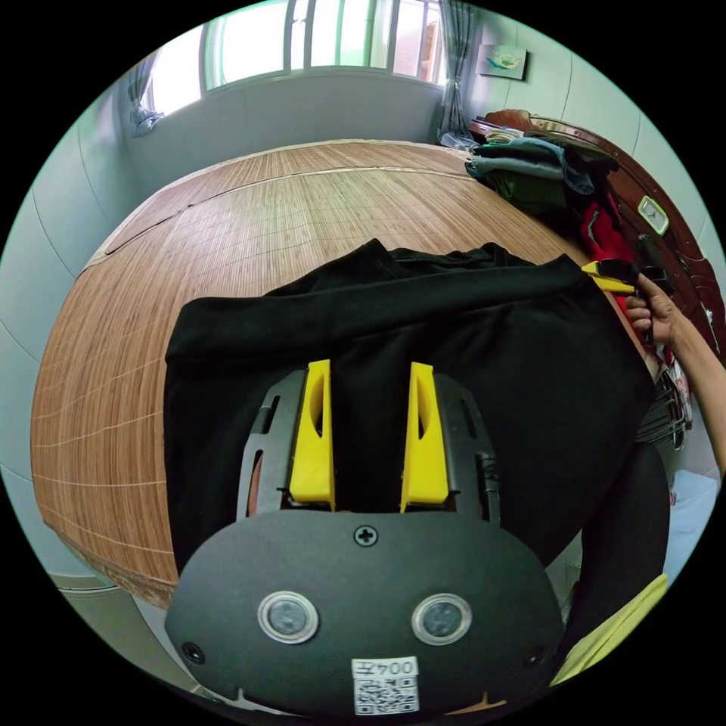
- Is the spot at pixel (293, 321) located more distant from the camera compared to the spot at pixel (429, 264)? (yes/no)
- No.
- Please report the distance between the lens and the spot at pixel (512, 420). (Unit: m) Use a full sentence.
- The image puts the spot at pixel (512, 420) at a depth of 0.153 metres.
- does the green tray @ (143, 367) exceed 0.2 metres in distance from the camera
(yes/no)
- I can't tell, because I don't see any green tray.
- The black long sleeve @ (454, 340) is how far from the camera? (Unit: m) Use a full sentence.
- From where the picture was taken, the black long sleeve @ (454, 340) is about 0.188 metres away.
